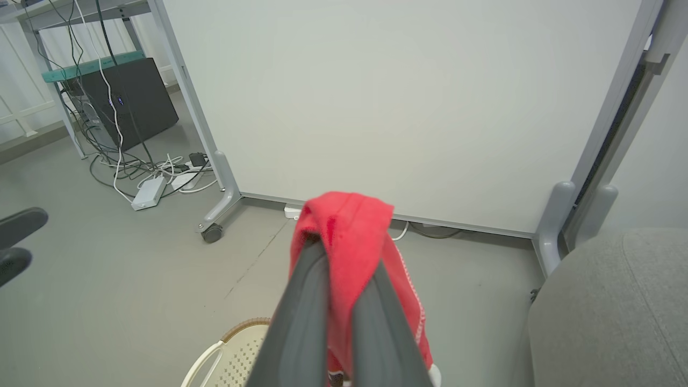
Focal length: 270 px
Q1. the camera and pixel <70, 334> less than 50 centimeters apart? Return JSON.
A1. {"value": false}

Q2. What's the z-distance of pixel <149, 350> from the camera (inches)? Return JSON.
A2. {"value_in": 22.8}

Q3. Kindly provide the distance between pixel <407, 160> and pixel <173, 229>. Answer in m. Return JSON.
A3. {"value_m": 0.840}

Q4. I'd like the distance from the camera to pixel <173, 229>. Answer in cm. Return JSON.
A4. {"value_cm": 92.5}

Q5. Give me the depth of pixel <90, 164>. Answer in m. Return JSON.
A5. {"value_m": 1.484}

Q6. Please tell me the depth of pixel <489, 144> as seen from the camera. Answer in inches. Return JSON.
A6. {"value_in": 22.1}

